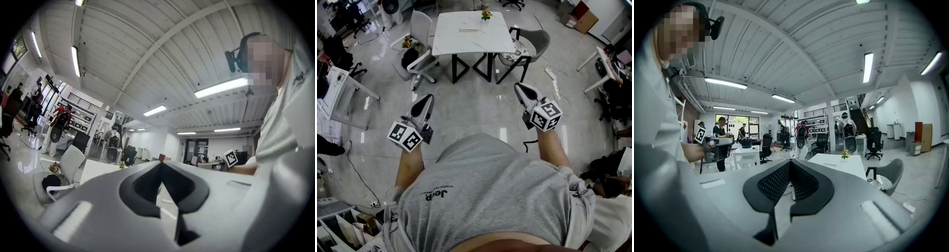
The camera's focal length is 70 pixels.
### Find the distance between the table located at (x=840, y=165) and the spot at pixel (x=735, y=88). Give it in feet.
Approximately 12.2 feet.

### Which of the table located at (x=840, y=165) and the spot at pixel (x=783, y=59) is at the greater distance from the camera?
The spot at pixel (x=783, y=59).

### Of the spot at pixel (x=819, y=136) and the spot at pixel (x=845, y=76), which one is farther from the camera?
The spot at pixel (x=819, y=136).

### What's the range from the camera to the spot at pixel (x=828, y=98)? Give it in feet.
Approximately 11.8 feet.

